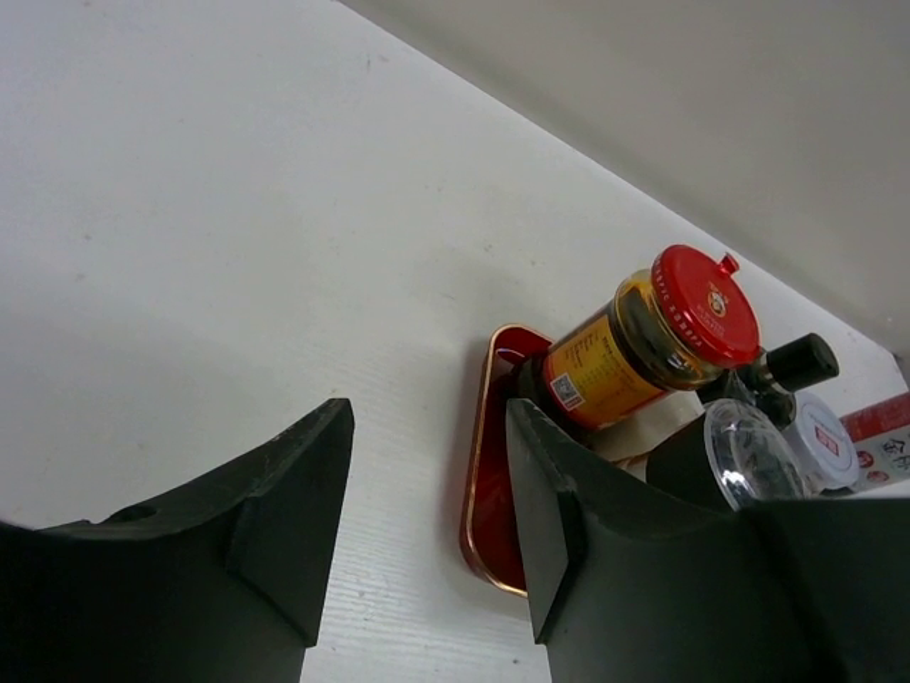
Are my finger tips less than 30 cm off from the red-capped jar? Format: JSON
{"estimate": true}
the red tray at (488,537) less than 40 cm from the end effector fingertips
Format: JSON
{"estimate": true}
